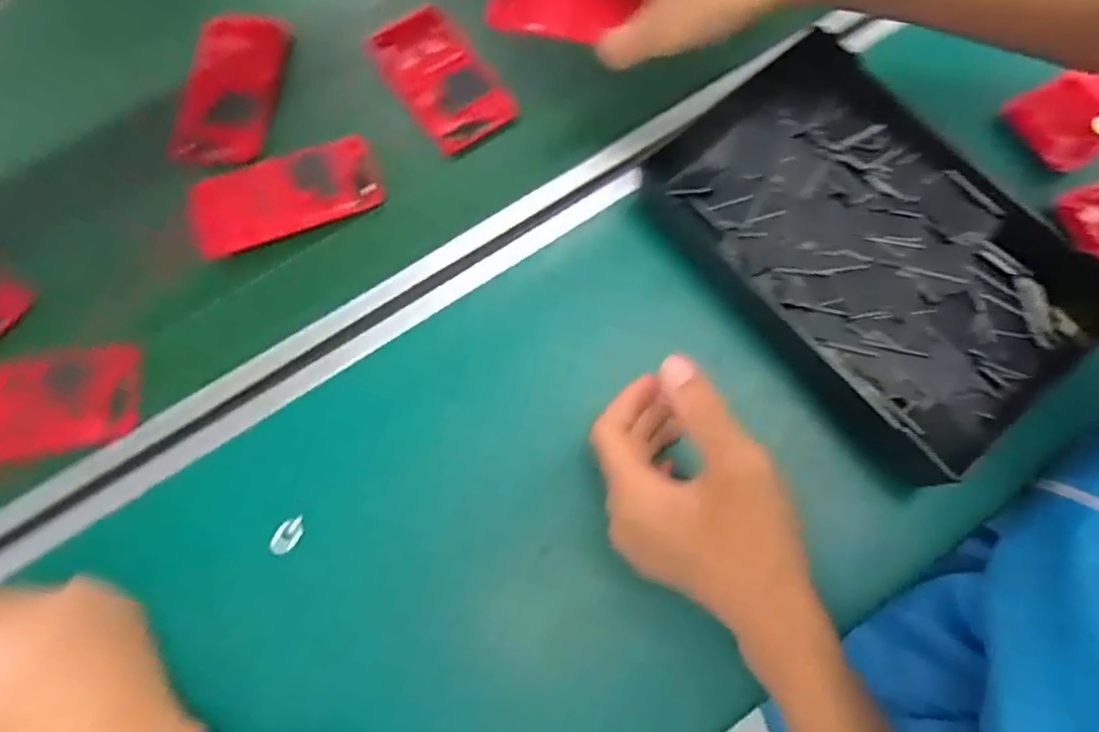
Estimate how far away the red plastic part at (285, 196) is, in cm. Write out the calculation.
Endpoints: (190, 229), (378, 168)
Actual size: about 13.8 cm
Size in the image = sqrt((378 - 190)^2 + (229 - 168)^2) = 198 px
Focal length: about 660 px
Distance from the camera = focal length * actual size / size in the image = 660 * 13.8 / 198 = 46.0 cm
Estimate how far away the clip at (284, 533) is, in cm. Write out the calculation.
Endpoints: (300, 515), (275, 555)
Actual size: about 2.8 cm
Size in the image = sqrt((300 - 275)^2 + (555 - 515)^2) = 47 px
Distance from the camera = focal length * actual size / size in the image = 660 * 2.8 / 47 = 39.3 cm
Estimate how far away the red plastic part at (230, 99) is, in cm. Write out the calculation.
Endpoints: (253, 14), (210, 166)
Actual size: about 11.6 cm
Size in the image = sqrt((253 - 210)^2 + (166 - 14)^2) = 158 px
Distance from the camera = focal length * actual size / size in the image = 660 * 11.6 / 158 = 48.5 cm
